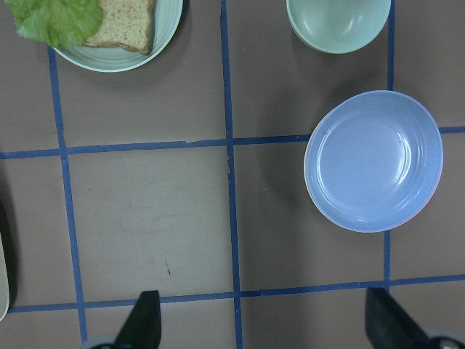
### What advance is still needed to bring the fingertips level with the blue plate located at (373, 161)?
About 360 millimetres

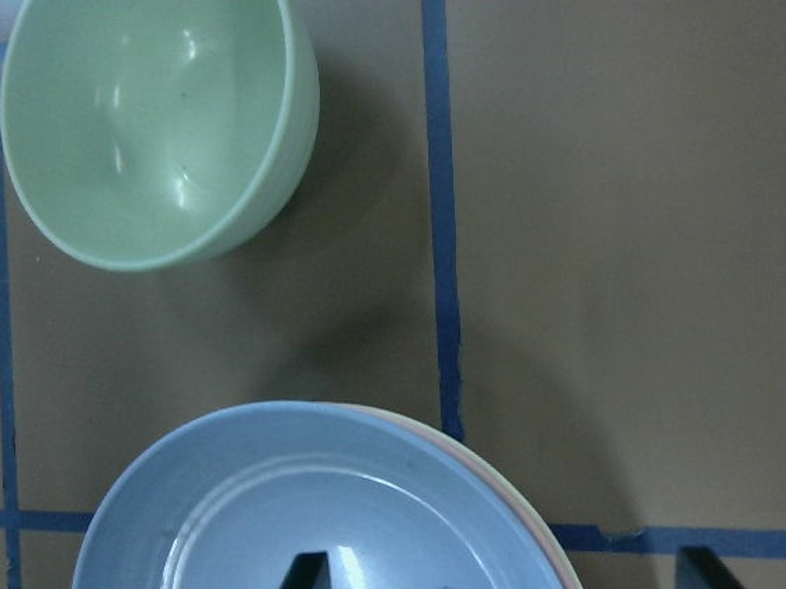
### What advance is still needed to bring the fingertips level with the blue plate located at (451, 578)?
About 88 millimetres

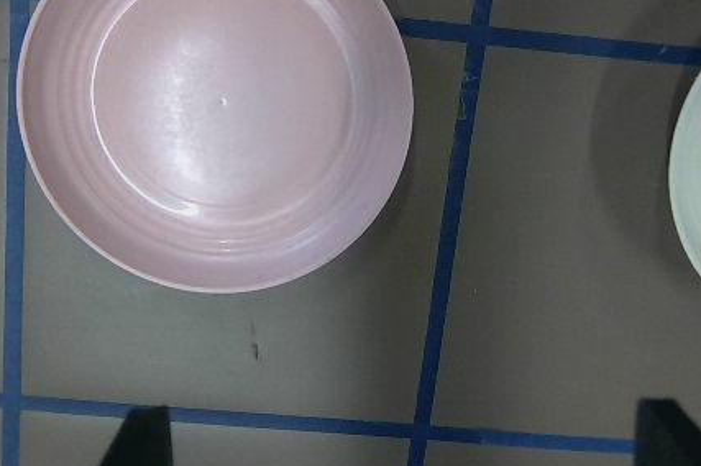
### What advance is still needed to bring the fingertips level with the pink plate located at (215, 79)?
About 261 millimetres

